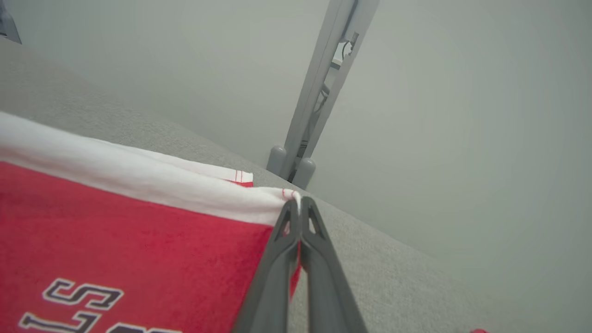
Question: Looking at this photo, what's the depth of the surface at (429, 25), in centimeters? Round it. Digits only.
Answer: 34

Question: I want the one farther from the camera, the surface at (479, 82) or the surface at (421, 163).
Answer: surface at (421, 163)

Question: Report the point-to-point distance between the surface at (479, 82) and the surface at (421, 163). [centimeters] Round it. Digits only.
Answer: 16

